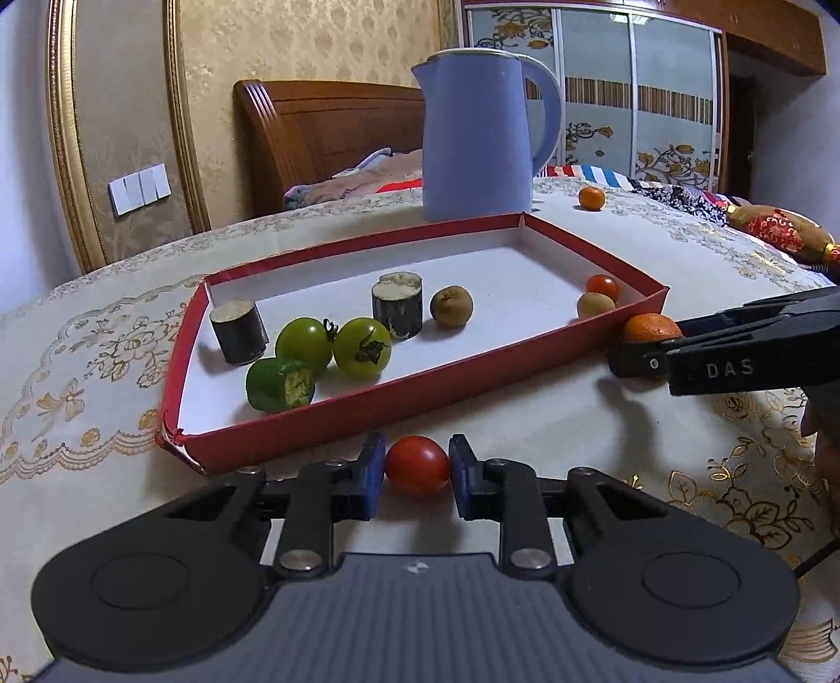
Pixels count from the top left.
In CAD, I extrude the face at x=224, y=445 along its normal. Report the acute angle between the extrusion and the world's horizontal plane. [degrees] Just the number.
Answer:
9
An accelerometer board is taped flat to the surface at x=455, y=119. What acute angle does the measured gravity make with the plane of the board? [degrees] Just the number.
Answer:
3
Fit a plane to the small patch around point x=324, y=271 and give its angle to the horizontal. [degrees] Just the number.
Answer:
78
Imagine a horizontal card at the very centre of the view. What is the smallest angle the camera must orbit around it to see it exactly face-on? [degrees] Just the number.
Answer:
57
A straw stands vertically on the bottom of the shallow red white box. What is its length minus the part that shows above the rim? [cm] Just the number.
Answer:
3
